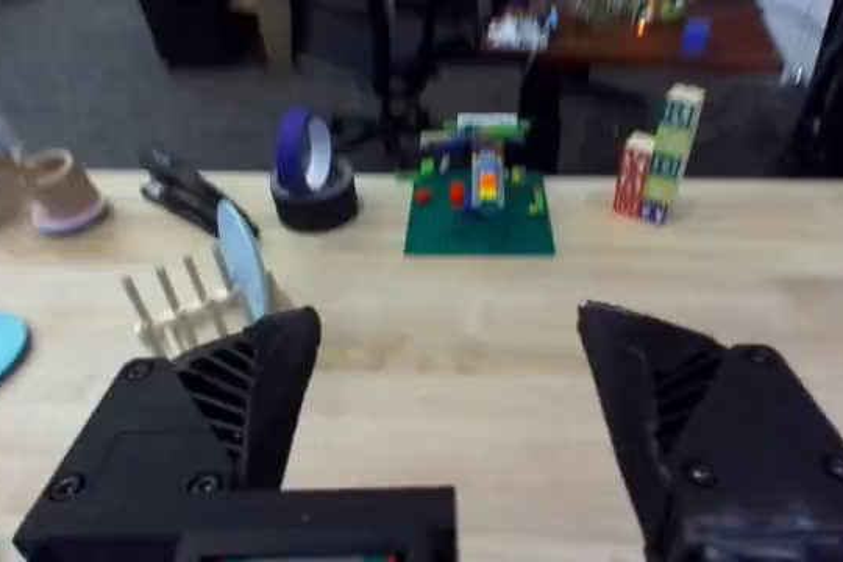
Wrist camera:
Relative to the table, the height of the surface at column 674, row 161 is 3 inches.
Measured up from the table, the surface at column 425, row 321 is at 0 inches.
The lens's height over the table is 15 inches.
